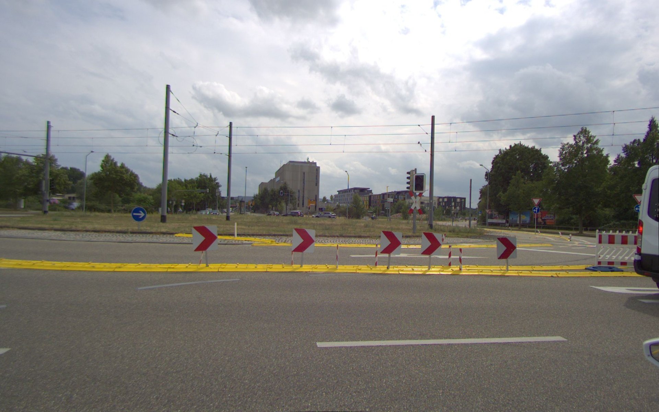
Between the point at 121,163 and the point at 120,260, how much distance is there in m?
64.7

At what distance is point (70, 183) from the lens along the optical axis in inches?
2231

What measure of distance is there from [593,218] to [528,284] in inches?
2690

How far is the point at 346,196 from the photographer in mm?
74550

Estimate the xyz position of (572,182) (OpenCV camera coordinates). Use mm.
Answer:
(30167, -3107, 42420)

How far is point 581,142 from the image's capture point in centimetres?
4440

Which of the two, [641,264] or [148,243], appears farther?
[148,243]

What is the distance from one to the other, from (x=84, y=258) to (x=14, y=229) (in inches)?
339

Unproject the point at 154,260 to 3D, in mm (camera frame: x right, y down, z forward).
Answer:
(-4473, 1258, 8510)

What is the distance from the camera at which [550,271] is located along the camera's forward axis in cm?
833

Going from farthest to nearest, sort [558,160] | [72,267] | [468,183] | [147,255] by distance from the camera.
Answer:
[558,160] → [468,183] → [147,255] → [72,267]

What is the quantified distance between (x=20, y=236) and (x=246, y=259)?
949 cm

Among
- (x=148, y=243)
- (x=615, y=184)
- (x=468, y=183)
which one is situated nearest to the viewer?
(x=148, y=243)

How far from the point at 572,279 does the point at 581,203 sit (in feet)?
137

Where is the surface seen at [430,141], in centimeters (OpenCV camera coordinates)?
(771, -504, 2654)

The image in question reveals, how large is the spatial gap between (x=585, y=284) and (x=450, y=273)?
9.25 ft

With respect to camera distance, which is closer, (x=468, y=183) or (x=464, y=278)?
(x=464, y=278)

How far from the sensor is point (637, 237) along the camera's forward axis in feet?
20.6

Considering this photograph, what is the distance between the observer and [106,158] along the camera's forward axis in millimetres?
60640

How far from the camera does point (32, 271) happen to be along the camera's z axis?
6.69 meters

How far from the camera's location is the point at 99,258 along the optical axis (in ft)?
28.0

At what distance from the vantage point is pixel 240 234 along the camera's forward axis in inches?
539
